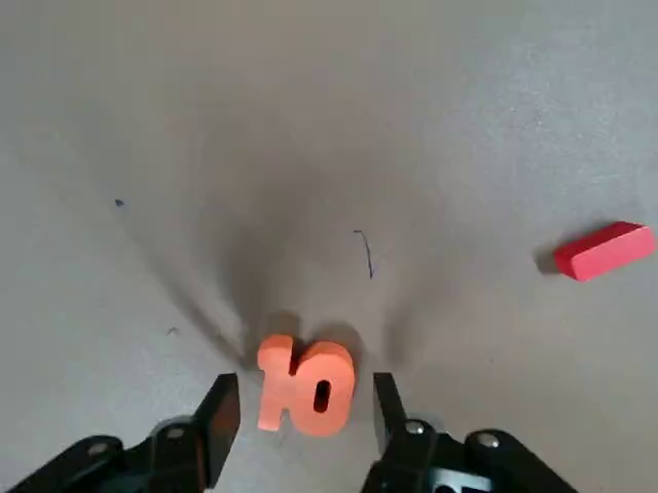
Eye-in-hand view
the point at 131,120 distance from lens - 146 mm
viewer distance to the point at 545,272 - 163 mm
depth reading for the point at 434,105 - 148 mm
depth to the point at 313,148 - 150 mm
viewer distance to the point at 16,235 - 154 mm
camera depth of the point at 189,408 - 171 mm
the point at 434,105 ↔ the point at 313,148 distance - 48 mm
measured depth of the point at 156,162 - 150 mm
